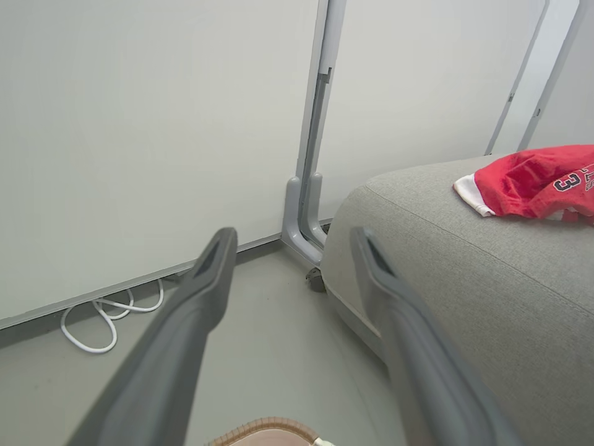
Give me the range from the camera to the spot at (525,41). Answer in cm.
108.8 centimeters

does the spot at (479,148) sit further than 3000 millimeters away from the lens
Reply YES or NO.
NO

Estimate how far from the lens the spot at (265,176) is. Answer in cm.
71.0 centimeters

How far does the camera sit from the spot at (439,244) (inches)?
16.3 inches

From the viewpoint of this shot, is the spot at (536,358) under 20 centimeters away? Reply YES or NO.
NO

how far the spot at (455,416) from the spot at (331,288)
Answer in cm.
56.7 centimeters

